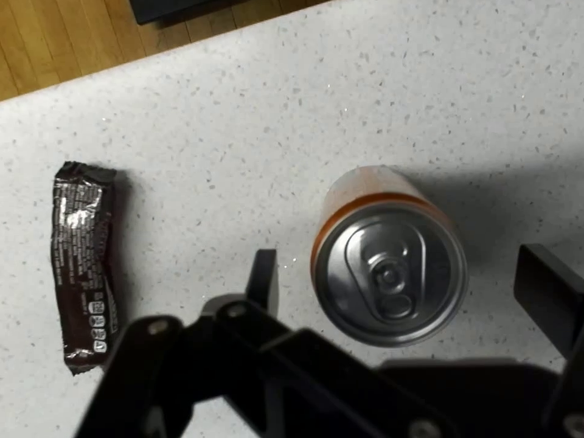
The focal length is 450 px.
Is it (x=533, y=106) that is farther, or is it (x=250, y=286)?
(x=533, y=106)

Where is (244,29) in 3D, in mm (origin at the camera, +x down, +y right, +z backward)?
(-102, -25, -243)

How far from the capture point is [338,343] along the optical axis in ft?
0.896

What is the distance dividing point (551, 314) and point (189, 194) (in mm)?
195

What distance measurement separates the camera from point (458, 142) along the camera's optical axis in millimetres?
242

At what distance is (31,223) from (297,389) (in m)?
0.247

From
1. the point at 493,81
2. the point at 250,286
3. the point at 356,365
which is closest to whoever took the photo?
the point at 356,365

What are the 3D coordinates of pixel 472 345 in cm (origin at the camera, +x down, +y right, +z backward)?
(7.6, 10.9, -26.5)

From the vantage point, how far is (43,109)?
26.1cm

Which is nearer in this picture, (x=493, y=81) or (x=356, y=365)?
(x=356, y=365)

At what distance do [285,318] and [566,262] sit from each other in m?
0.167

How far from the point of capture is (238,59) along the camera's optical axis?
9.66 inches

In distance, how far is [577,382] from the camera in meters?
0.079

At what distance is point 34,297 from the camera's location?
0.937 ft

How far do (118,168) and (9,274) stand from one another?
0.326 ft

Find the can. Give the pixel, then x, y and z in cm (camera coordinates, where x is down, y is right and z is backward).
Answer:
[390, 274], at (1.9, 3.3, -14.7)

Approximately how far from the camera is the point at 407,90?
240mm

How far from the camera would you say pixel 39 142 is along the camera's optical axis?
0.869ft
